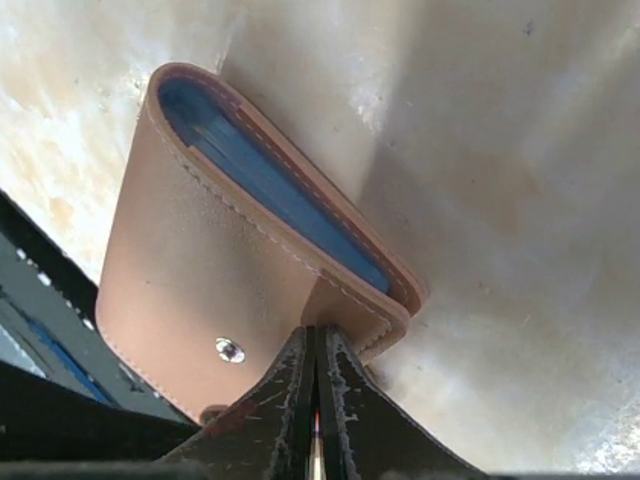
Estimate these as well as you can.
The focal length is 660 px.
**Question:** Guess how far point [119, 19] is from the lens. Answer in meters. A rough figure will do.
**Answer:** about 0.16 m

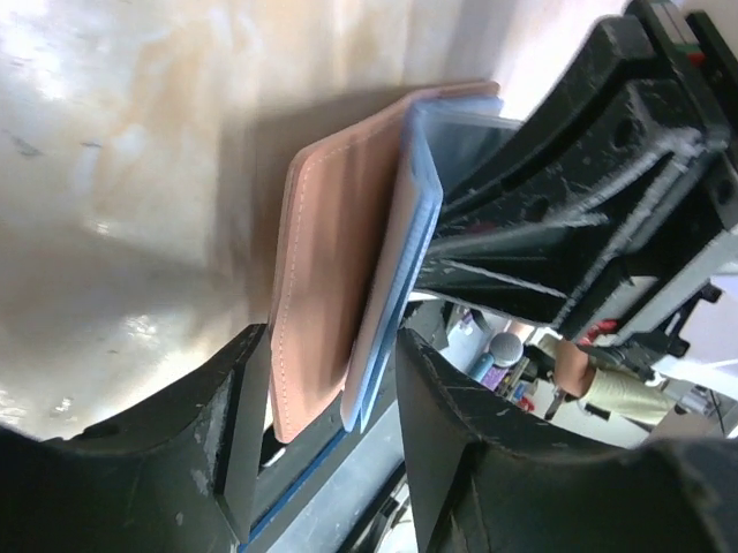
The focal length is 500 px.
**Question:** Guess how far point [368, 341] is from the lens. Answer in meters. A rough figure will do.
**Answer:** about 0.16 m

